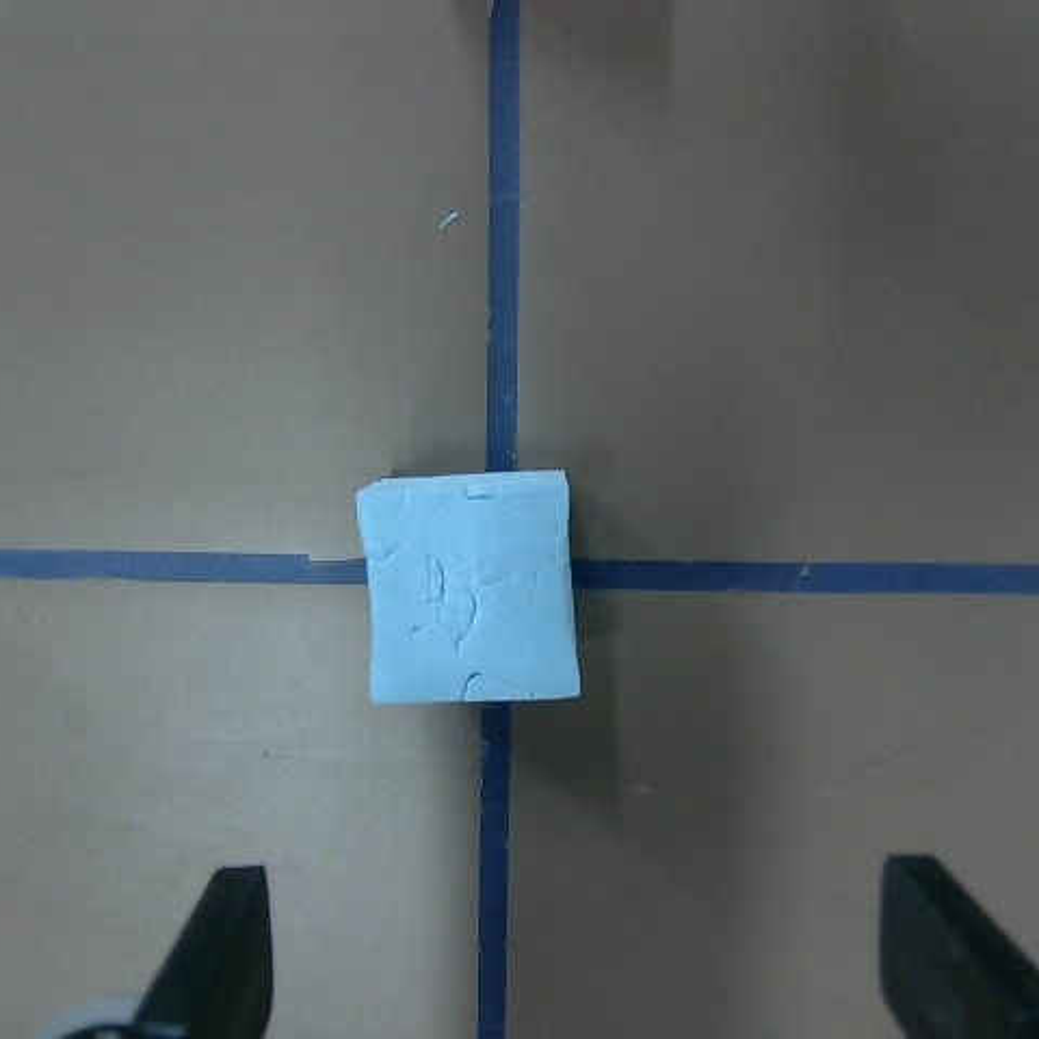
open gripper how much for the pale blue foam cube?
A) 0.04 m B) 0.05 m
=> B
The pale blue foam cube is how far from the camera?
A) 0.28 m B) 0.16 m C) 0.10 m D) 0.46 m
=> A
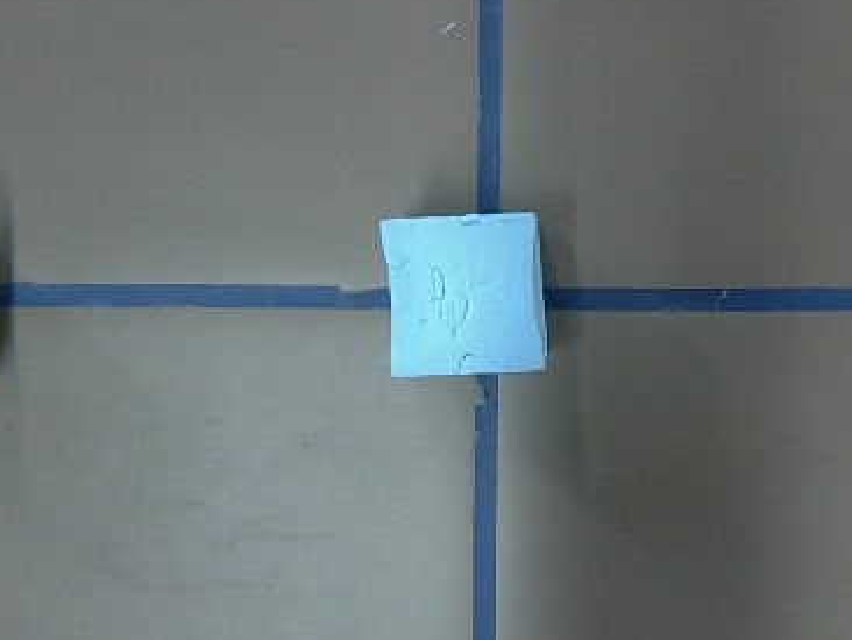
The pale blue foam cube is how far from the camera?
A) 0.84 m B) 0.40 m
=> B
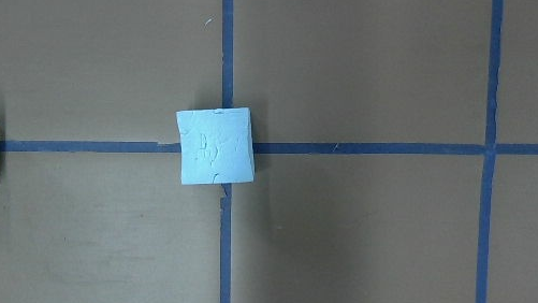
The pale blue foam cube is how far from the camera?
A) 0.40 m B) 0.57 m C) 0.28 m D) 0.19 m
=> A
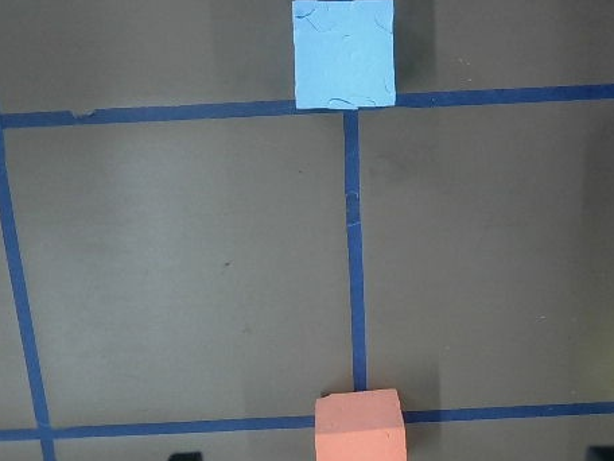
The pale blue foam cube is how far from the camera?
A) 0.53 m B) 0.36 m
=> B
